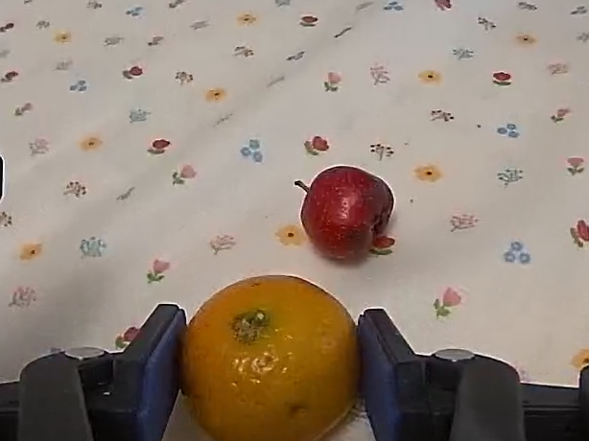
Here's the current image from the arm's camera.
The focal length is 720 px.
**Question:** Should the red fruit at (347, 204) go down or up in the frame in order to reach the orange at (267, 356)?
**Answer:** Down.

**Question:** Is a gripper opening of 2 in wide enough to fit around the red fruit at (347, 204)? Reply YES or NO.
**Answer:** YES.

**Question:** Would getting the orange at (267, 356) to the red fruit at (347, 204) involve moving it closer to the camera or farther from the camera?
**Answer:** Farther.

